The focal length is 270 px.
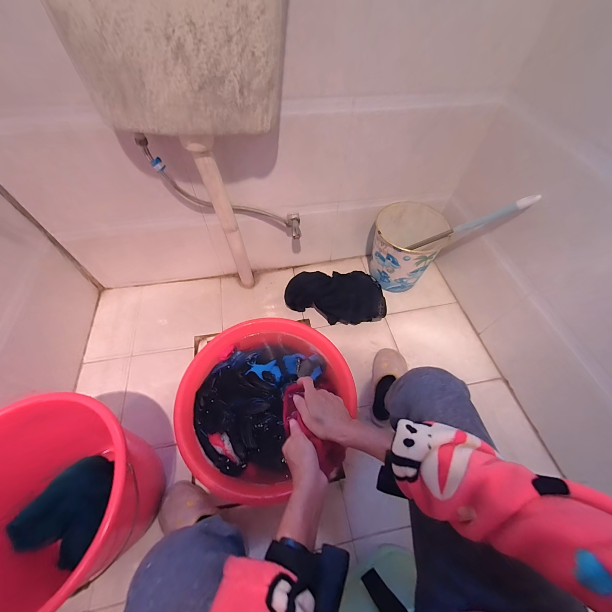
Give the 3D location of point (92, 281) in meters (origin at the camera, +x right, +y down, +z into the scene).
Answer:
(-0.809, -0.094, 1.011)

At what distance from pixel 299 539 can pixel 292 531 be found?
0.011 metres

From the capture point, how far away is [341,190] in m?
0.893

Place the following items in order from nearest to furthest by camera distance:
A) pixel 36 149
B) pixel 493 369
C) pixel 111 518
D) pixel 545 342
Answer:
pixel 111 518 → pixel 36 149 → pixel 545 342 → pixel 493 369

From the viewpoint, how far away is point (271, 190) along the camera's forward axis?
839 millimetres

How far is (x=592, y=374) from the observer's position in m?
0.631

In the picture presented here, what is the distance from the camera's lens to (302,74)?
0.621 metres

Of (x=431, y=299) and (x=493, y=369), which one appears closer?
(x=493, y=369)

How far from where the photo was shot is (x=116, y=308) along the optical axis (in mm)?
1020

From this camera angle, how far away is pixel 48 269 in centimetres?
81.8

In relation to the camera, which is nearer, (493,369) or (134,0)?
(134,0)

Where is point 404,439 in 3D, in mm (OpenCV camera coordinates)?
(136, 184, 368)

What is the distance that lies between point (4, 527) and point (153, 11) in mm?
997

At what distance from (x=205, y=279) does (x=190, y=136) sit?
60.8 cm

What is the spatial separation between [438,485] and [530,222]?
2.449 feet

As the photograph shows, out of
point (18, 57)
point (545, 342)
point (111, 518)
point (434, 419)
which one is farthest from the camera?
point (545, 342)

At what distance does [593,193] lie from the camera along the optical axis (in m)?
0.602

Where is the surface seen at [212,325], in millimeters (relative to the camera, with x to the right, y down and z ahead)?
(-352, 75, 1001)

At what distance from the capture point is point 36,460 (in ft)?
1.989

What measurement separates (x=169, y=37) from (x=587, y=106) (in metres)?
0.811

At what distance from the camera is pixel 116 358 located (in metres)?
0.917

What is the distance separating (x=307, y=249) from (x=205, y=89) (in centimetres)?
63.5

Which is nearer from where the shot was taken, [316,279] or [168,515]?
[168,515]
